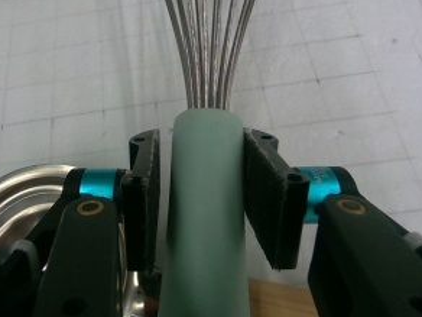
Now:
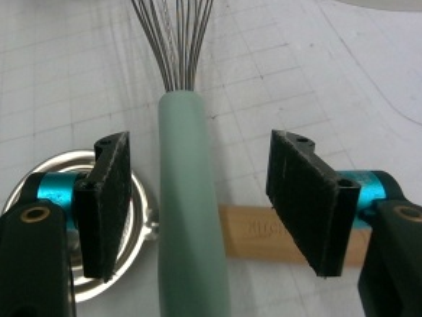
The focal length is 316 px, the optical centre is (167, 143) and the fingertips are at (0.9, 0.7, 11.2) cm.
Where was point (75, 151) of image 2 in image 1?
[51, 161]
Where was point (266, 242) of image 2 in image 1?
out of view
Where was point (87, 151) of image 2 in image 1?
[65, 167]
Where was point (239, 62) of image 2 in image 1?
[287, 55]
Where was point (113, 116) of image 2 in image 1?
[108, 114]
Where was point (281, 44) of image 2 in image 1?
[350, 34]
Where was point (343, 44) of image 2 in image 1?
out of view
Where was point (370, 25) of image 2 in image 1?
out of view
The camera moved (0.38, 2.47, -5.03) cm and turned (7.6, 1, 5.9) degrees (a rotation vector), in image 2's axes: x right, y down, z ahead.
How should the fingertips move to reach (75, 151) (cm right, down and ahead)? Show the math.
In image 1: (51, 161)
Lens distortion: small
With the camera's turn undone = (51, 161) rotated by (-7.6, -1, -5.9) degrees = (47, 216)
Disparity in y = 216 - 151 = 65 px
Pixels from centre = 216 - 143 = 73 px
Depth = (focal length · move down - pixels from centre · move ahead) / disparity = (316 · 2.47 - 73 · (-5.03)) / 65 = (780.52 - (-367.19)) / 65 = 1147.71 / 65 = 17.7 cm
Right of the camera = (x - centre x) · depth / focal length = (75 - 167) · 17.7 / 316 = -5.2 cm
Down from the camera = (y - centre y) · depth / focal length = (151 - 143) · 17.7 / 316 = 0.4 cm
From the fingertips = (right, down, depth) - fingertips = (-5.2, 0.4, 17.7) - (0.9, 0.7, 11.2) = (-6.1, -0.3, 6.5) cm
Between the fingers? no
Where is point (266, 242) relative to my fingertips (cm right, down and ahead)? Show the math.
In image 1: out of view, so can't triangulate
Depth ≈ 12.8 cm
Right of the camera = (x - centre x) · depth / focal length = (266 - 167) · 12.8 / 316 = 4.0 cm
Down from the camera = (y - centre y) · depth / focal length = (242 - 143) · 12.8 / 316 = 4.0 cm
From the fingertips = (right, down, depth) - fingertips = (4.0, 4.0, 12.8) - (0.9, 0.7, 11.2) = (3.1, 3.3, 1.6) cm
Between the fingers? no
